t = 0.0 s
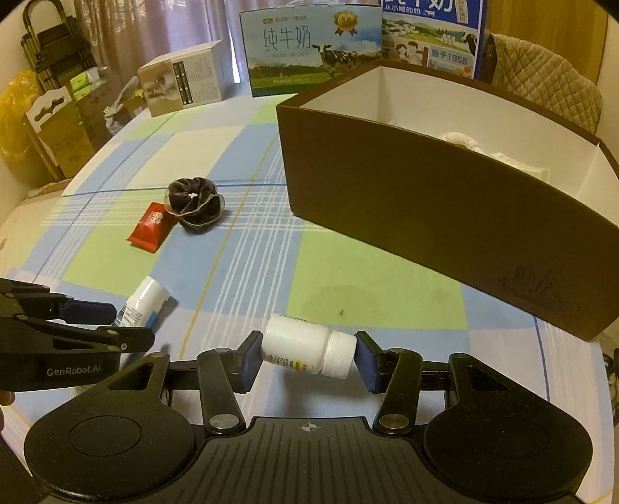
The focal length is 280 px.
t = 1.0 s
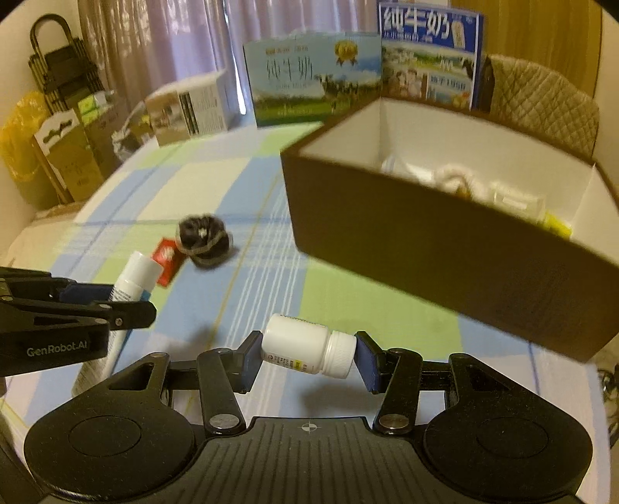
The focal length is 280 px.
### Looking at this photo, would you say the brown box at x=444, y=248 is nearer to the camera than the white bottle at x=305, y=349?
no

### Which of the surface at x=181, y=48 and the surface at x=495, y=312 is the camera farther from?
the surface at x=181, y=48

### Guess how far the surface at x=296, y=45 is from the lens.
~44.3 centimetres

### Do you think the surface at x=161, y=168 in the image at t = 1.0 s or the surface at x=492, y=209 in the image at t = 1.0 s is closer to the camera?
the surface at x=492, y=209 in the image at t = 1.0 s

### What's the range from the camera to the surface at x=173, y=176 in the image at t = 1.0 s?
~48.2 centimetres

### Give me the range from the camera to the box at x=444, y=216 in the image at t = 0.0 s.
~19.6 centimetres

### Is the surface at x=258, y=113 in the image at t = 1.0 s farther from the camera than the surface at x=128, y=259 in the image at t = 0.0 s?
yes

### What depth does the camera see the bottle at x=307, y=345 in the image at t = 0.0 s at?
~12.6 centimetres

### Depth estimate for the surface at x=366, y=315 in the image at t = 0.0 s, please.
~22.1 centimetres

